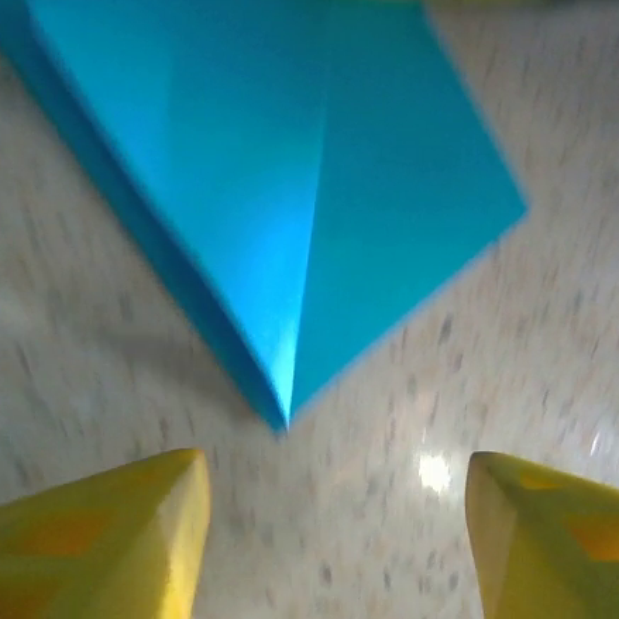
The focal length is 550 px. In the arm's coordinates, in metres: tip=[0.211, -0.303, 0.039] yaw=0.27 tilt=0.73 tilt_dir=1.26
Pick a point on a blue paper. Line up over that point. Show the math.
Blue paper: pixel (282, 138)
Where the gripper would land: (275, 451)
Gap right in the image ≈ 0.000 m
Gap up in the image ≈ 0.070 m
Image right, in the arm's axes = (cos(yaw), sin(yaw)) = (cos(0.27), sin(0.27)) = (0.964, 0.267)
Image up, in the arm's axes = (-sin(yaw), cos(yaw)) = (-0.267, 0.964)
Move = gap right × image right + gap up × image up = 0.000 × (0.964, 0.267) + 0.070 × (-0.267, 0.964) = (-0.019, 0.067) m
Goal = tip + move = (0.211, -0.303) + (-0.019, 0.067) = (0.192, -0.236) m
Distance to move = √((-0.019)² + 0.067²) = 0.070 m
Lined up to begin with (within 0.02 m)? 0.070 ≥ 0.02, so no
